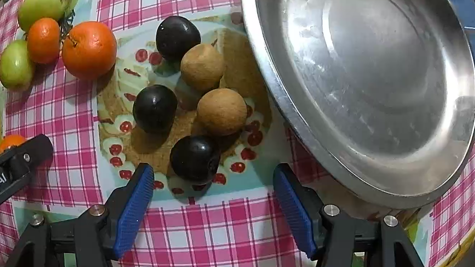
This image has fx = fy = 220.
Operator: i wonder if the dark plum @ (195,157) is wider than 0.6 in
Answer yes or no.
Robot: Yes
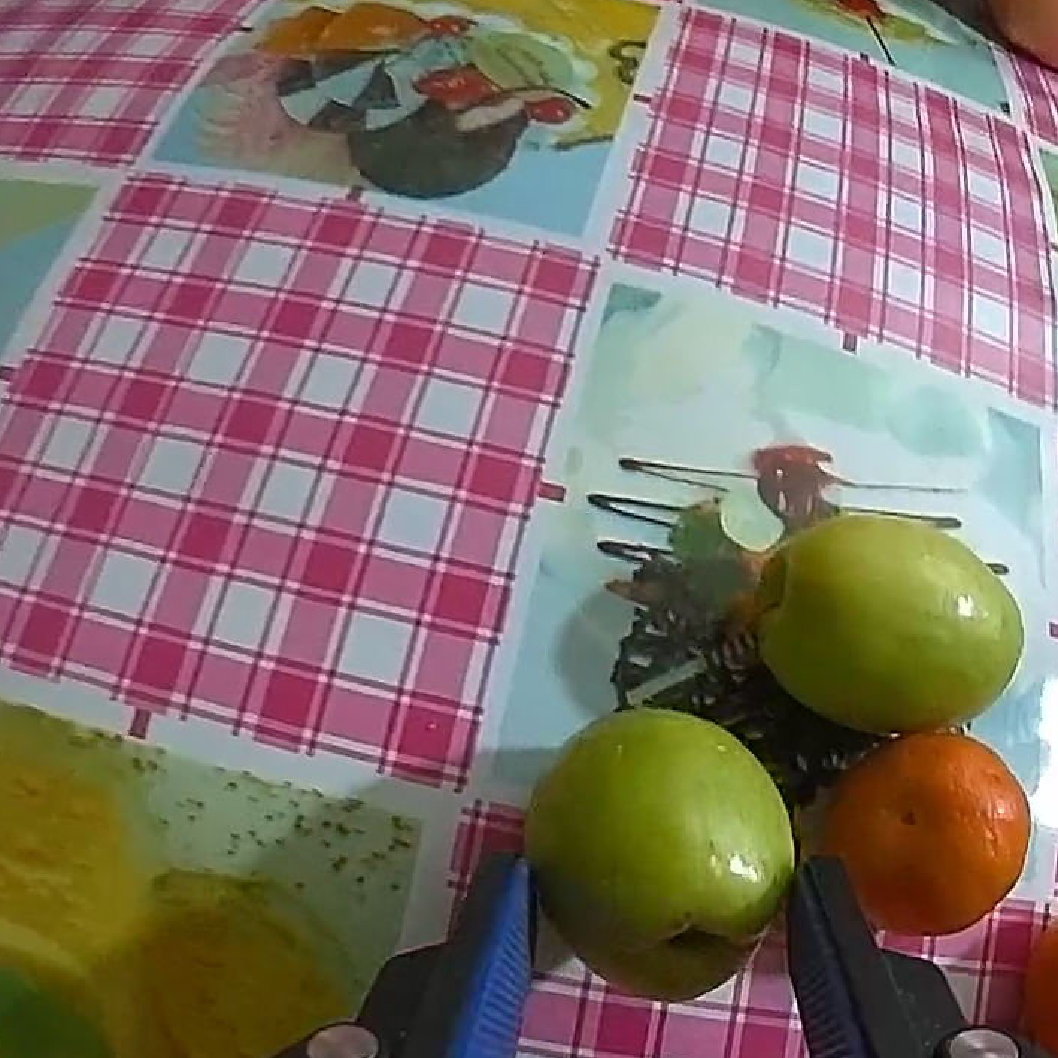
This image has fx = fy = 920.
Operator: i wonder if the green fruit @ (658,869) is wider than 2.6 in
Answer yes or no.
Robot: No
